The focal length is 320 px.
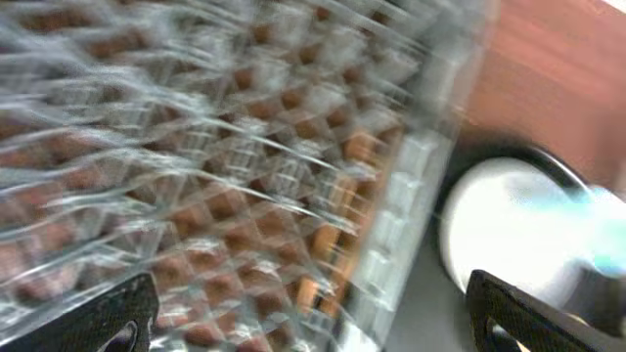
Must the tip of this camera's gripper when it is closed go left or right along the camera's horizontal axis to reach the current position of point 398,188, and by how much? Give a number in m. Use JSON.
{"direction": "right", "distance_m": 0.087}

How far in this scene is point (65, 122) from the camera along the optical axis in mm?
301

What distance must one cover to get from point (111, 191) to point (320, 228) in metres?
0.215

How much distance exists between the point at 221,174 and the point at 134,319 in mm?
255

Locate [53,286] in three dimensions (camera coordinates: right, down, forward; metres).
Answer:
(-0.245, 0.103, 0.296)

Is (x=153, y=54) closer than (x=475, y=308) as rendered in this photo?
No

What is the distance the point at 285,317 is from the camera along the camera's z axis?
0.343 m

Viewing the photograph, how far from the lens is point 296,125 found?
349 millimetres

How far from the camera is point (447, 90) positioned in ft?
1.041

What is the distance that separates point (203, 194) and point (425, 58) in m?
0.299

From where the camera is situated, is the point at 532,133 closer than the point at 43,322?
No

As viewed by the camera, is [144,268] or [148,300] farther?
[144,268]

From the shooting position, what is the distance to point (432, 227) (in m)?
0.388

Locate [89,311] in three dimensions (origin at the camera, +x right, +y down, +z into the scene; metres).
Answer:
(-0.049, 0.030, 0.069)

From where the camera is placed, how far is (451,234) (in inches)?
15.02

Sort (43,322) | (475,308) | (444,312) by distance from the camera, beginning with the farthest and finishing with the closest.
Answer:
(444,312) → (43,322) → (475,308)

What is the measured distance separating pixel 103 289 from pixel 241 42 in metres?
0.284

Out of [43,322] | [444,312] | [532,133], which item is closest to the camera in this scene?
[43,322]

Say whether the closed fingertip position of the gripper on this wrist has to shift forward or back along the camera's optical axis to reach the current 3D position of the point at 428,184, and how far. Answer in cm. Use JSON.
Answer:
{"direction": "forward", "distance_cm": 18.9}

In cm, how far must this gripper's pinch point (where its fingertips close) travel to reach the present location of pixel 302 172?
25.5

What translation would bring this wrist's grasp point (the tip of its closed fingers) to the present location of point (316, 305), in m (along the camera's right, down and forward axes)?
(0.004, 0.108, 0.252)

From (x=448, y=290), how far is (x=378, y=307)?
0.519ft

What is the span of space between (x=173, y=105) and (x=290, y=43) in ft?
0.461

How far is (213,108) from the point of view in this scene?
1.082ft

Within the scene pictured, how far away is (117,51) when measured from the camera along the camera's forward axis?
12.44 inches

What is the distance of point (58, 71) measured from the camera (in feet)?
0.991

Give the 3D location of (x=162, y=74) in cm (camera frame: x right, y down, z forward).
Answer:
(-15.3, -10.3, 32.1)
